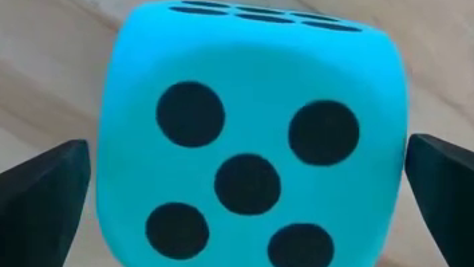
Input: Give the depth of the teal die relative to the camera. Round it.
Output: approximately 11 cm
